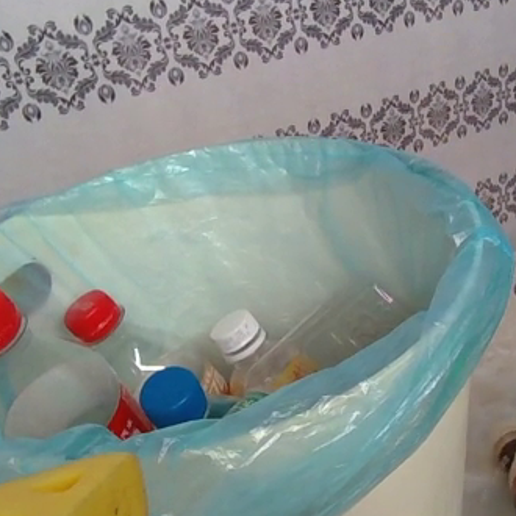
which direction should the robot hand go, and how much, to face the bin at (x=304, y=512) straight on
[cm]

1.4 to the left and 8.3 down

Lateral offset, tool tip to the blue cap at (x=172, y=397), in cm?

8.9 to the left

What's the camera depth reading for the bin at (x=304, y=512), in cm?

19.3

Moving forward 30 cm along where it's aimed, does the hand stay short of the blue cap at (x=172, y=397)? True or false?

false

